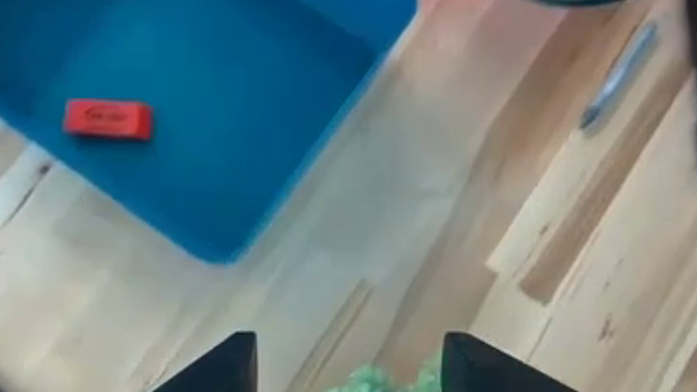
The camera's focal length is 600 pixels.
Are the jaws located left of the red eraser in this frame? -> No.
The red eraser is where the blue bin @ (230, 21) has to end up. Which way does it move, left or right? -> Left.
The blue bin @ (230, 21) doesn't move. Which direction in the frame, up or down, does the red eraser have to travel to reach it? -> Up.
